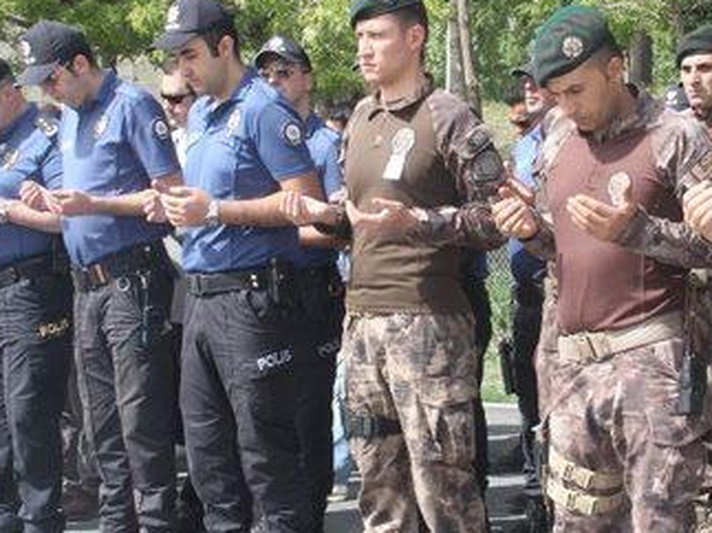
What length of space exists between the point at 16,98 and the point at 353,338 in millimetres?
2461

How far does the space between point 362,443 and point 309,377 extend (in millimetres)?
569

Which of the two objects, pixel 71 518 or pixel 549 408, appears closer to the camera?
pixel 549 408

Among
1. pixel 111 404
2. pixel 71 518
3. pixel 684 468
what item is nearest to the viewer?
pixel 684 468

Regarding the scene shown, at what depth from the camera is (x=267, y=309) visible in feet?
18.5

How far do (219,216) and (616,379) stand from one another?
5.60 feet

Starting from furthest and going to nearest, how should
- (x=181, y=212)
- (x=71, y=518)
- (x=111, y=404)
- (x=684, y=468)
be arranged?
(x=71, y=518), (x=111, y=404), (x=181, y=212), (x=684, y=468)

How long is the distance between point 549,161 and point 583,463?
966 mm

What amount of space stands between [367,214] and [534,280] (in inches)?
86.2

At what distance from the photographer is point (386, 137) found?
5194 millimetres

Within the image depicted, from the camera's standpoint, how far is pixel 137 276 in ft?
20.2

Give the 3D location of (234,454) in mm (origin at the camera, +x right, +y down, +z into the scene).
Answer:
(-481, 749, 5915)

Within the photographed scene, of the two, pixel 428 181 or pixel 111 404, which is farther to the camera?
pixel 111 404

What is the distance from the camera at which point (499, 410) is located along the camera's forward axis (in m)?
10.4

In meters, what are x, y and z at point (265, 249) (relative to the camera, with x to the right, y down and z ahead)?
(-0.34, -0.06, 5.68)

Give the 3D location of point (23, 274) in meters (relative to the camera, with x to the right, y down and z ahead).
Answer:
(-1.48, 0.04, 6.69)

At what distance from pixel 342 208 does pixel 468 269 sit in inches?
38.9

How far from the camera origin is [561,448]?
4.61 metres

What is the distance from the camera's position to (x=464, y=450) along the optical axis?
16.7 ft

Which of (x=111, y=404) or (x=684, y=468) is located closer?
(x=684, y=468)

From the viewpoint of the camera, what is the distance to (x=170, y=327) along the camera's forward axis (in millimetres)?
6243

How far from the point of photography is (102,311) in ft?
20.4

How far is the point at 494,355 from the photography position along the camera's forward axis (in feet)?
40.5
